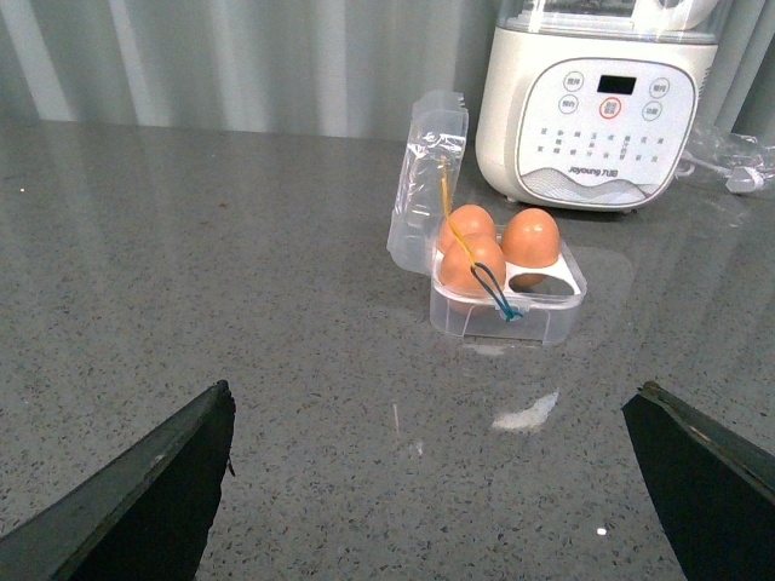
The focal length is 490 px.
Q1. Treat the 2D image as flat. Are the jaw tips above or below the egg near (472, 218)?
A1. below

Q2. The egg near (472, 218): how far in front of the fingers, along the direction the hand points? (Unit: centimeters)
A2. 24.0 centimetres

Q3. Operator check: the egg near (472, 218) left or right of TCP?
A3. right

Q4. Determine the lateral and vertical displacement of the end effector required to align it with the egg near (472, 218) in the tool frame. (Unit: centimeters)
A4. 5.1 centimetres to the right, 5.0 centimetres down

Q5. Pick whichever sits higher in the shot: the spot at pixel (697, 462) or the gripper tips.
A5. the gripper tips

